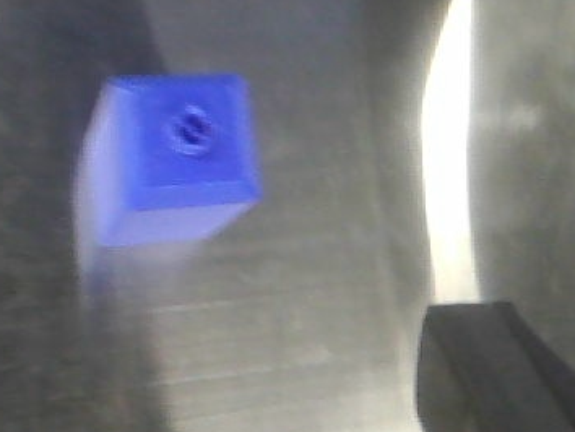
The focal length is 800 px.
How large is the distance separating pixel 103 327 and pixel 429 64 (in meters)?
0.184

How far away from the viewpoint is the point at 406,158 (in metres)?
0.349

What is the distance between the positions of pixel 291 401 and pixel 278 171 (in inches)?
3.50

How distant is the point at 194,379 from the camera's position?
0.972 feet

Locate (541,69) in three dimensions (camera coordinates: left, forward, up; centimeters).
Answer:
(-11.6, 38.6, 6.8)

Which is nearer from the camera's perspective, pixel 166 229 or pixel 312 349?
pixel 166 229

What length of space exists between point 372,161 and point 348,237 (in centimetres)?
3.6

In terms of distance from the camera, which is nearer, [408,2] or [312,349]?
[312,349]

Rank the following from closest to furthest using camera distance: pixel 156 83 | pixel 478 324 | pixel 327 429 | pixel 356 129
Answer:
pixel 478 324 < pixel 156 83 < pixel 327 429 < pixel 356 129

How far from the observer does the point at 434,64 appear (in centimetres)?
36.5

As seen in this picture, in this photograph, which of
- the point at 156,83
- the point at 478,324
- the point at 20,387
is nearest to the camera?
the point at 478,324

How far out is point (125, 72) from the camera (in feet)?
1.025

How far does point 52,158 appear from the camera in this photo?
0.967 ft

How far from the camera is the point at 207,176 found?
0.241m

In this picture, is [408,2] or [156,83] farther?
[408,2]

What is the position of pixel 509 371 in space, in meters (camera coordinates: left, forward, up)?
(-0.026, 0.104, -0.019)

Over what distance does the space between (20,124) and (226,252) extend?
92 millimetres

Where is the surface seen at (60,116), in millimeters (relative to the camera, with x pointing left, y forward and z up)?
(87, 299, 38)

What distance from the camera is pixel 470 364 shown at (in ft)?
0.346

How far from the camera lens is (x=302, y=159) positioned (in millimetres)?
331

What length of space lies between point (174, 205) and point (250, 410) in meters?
0.097

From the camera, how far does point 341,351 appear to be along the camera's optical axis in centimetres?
31.9

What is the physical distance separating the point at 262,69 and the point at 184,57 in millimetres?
33
